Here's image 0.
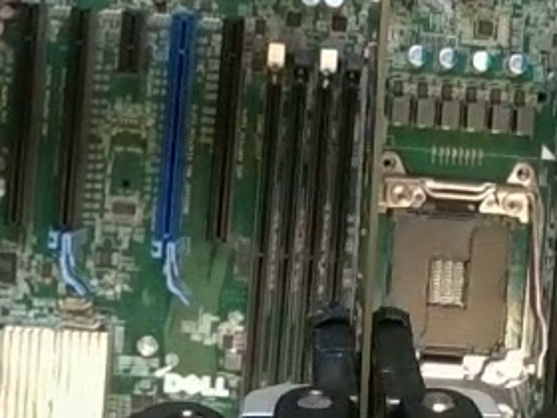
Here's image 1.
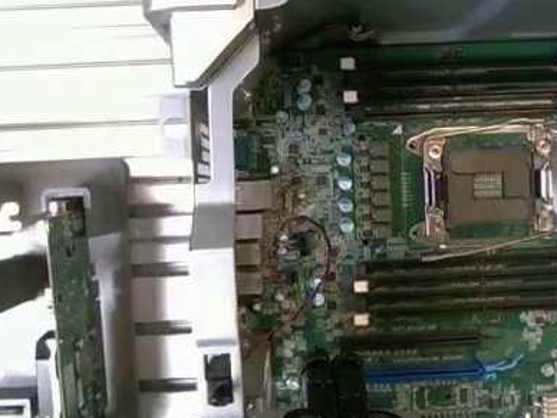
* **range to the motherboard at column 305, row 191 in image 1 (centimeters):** 35.8
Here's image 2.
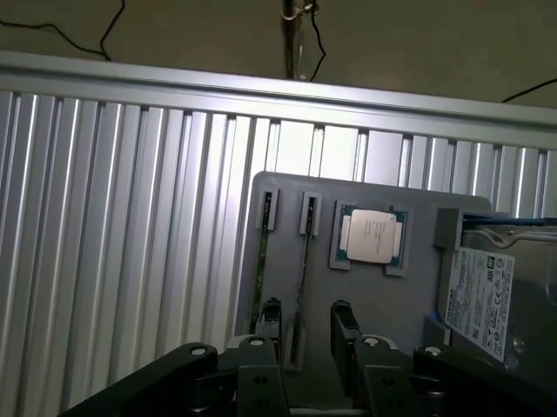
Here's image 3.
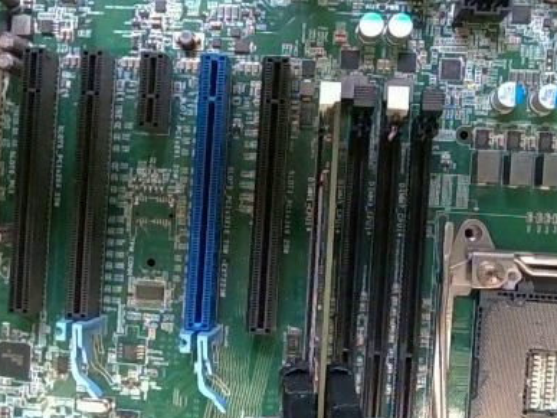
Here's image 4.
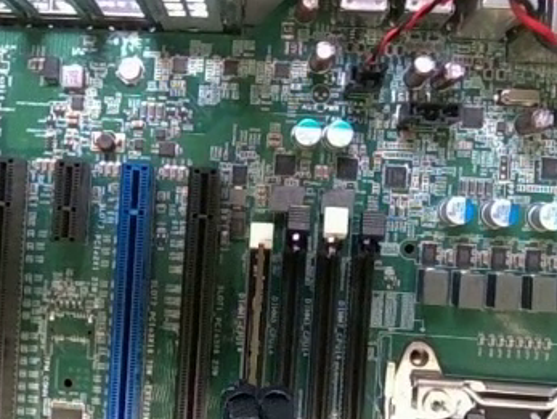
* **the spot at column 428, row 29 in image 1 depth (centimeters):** 33.7
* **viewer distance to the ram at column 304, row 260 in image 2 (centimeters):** 28.5
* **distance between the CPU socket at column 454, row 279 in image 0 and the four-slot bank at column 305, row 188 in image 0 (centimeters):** 7.2
